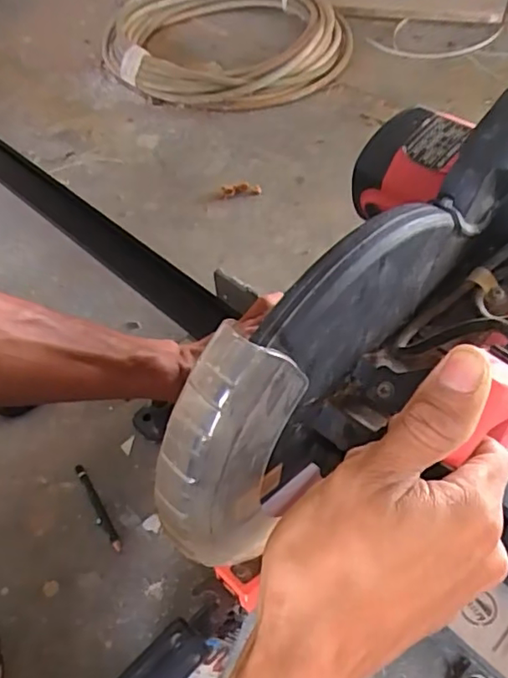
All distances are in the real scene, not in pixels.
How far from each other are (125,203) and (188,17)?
510mm

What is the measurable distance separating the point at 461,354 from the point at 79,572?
461 millimetres

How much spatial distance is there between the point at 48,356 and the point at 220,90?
2.316ft

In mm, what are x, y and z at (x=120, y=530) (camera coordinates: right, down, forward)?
(-131, 188, 565)

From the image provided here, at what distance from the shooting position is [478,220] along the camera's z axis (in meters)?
0.38

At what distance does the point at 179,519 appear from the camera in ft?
1.02

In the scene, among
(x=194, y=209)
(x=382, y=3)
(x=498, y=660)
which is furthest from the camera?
(x=382, y=3)

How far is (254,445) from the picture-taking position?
0.30m

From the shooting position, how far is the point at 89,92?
1.09 metres

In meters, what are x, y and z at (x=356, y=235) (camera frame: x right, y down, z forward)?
(0.053, -0.053, 0.306)

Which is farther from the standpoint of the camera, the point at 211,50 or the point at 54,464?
the point at 211,50

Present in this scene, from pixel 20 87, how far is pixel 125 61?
0.752 feet

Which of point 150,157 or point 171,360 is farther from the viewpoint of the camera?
point 150,157

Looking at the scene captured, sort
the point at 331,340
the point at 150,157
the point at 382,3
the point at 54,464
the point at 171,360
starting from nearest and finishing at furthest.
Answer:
the point at 331,340
the point at 171,360
the point at 54,464
the point at 150,157
the point at 382,3

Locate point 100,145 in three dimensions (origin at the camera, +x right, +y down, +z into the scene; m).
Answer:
(-0.252, -0.317, 0.985)

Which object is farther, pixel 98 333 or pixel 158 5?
pixel 158 5

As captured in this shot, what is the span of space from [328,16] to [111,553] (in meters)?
0.92

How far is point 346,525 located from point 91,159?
34.06 inches

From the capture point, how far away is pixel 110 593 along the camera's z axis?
0.53m

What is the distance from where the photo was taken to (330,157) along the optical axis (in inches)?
35.50

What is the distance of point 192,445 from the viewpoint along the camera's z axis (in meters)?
0.28

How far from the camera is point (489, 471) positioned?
22.6 cm

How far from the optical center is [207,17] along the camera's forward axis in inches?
45.97
